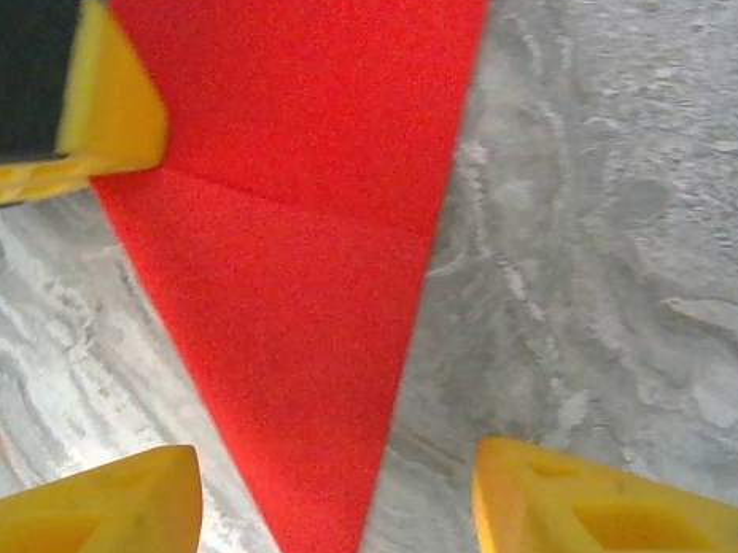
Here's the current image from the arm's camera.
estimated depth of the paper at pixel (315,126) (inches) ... 6
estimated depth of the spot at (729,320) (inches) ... 6
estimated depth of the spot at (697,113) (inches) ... 6
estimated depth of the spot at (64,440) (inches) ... 7
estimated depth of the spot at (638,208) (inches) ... 6
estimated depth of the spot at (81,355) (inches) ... 7
